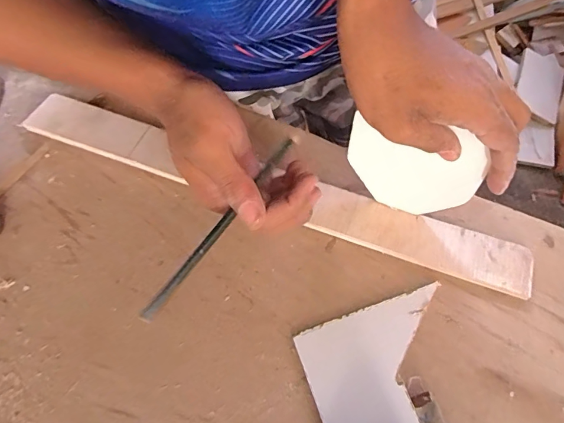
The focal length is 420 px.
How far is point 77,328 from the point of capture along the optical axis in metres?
0.34

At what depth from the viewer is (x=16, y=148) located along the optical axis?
43.2cm

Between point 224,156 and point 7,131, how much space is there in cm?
28.3

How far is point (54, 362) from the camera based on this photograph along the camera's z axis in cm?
32.8

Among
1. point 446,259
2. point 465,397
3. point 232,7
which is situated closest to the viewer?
point 232,7

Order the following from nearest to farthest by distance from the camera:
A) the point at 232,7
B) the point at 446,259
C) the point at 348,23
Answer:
the point at 348,23 → the point at 232,7 → the point at 446,259

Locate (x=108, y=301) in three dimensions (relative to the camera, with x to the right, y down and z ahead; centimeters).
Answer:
(-13.8, 7.2, 35.3)

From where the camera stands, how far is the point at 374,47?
0.776 feet

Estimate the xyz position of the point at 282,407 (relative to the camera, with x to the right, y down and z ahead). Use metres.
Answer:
(0.001, 0.141, 0.305)

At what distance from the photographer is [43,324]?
344 mm

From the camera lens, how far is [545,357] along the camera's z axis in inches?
12.40

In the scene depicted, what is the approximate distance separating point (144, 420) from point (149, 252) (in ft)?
0.44

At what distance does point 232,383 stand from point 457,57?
0.27m

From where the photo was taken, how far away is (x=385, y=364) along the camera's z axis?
0.31 meters

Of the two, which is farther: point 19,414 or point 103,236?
point 103,236

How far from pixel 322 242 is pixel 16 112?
0.34 meters

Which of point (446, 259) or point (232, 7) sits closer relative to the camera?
point (232, 7)

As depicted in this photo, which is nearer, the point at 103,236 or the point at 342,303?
the point at 342,303

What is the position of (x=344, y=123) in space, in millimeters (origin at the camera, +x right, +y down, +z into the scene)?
(75, -105, 497)

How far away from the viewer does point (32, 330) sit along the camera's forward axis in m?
0.34

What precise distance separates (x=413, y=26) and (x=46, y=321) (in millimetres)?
339

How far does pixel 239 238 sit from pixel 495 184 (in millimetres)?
213

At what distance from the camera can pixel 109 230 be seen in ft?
1.28
